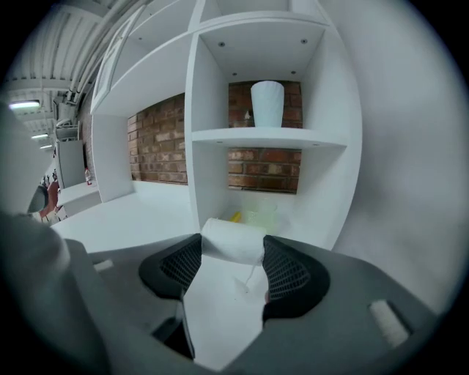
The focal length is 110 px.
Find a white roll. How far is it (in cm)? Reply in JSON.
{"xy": [233, 238], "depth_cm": 7.3}
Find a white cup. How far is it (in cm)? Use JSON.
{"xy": [267, 102], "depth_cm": 20.0}
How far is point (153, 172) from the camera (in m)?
0.619
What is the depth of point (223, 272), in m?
0.188
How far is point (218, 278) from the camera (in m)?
0.174
